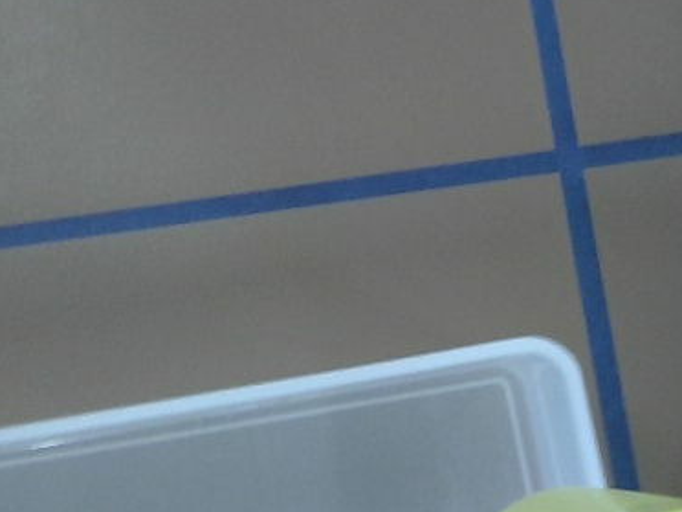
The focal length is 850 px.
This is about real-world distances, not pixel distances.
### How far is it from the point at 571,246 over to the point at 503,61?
0.083 m

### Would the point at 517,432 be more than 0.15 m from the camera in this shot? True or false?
true

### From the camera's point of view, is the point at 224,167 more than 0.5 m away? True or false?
false

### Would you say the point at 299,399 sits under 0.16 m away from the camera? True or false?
false

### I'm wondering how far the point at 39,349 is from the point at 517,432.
0.201 m

